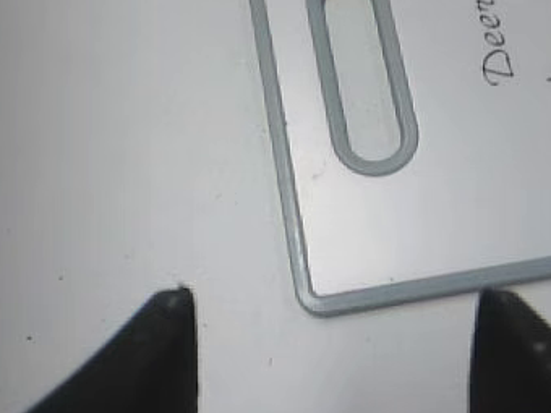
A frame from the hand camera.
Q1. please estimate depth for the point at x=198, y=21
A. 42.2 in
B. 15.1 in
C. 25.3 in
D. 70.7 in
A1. B

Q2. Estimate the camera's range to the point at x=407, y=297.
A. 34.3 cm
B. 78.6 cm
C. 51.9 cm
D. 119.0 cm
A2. A

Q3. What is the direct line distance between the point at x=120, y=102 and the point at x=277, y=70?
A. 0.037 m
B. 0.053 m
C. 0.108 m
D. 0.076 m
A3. D

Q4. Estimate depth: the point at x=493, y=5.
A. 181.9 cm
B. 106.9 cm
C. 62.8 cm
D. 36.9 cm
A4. D

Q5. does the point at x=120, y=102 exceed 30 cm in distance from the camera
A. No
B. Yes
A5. B

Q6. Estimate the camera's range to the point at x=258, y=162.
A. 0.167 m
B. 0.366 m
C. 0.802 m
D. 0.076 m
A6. B

